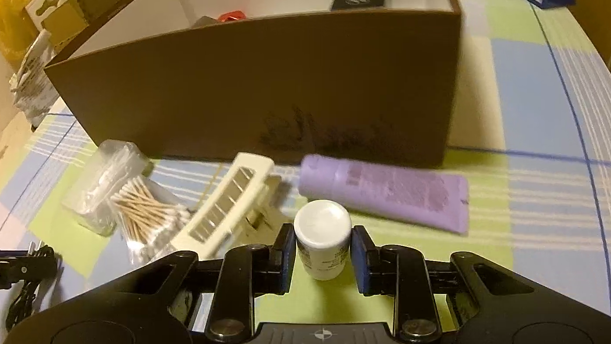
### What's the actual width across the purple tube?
3.2 cm

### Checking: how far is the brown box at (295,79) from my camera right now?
18.3 cm

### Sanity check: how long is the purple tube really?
11.0 cm

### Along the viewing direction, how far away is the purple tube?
19.5 cm

